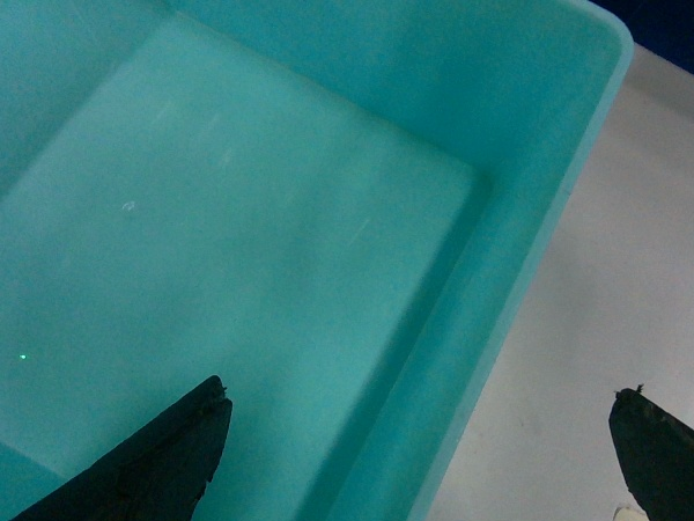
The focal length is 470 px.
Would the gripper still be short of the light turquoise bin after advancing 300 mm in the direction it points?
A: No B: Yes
A
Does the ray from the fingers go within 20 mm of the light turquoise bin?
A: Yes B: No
B
